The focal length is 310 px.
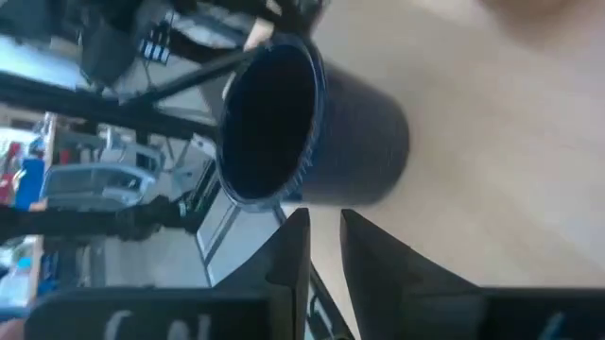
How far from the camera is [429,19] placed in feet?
0.62

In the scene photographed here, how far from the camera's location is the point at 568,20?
5.42 inches

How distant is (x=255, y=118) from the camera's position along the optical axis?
8.50 inches

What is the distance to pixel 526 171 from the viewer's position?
0.468ft

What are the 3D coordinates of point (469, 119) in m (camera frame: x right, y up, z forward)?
(0.090, 0.027, 0.165)

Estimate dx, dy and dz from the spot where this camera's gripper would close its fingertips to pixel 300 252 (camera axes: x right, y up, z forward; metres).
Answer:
(-0.011, -0.001, -0.038)

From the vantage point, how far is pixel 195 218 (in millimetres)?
768

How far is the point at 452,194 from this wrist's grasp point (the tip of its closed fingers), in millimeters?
93

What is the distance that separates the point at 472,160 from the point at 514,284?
0.206ft

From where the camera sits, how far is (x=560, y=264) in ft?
0.43

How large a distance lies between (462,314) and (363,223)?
0.05 m

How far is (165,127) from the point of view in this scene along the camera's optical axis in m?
0.55

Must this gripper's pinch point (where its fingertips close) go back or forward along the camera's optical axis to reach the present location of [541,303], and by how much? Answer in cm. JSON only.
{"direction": "back", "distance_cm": 7.6}

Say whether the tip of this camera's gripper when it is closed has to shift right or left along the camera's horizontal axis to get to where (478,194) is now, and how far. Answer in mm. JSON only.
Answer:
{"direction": "right", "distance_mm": 80}

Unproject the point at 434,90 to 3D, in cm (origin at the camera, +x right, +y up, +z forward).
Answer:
(7.9, 4.7, 18.2)

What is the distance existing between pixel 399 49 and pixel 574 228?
0.456ft

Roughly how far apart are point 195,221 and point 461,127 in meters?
0.72

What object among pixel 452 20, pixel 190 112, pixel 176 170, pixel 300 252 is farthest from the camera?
pixel 176 170

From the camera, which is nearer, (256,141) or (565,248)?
(565,248)

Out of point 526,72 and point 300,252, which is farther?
point 526,72

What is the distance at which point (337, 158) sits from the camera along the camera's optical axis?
0.515 ft

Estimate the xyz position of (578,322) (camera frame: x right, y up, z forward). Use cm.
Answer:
(3.1, -1.7, 3.4)

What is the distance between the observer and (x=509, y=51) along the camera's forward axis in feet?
0.51

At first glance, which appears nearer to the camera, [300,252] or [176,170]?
[300,252]

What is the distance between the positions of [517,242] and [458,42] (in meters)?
0.11

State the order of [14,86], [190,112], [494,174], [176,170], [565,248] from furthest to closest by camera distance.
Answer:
[176,170] > [190,112] > [14,86] > [494,174] > [565,248]

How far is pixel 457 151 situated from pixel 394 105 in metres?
0.05
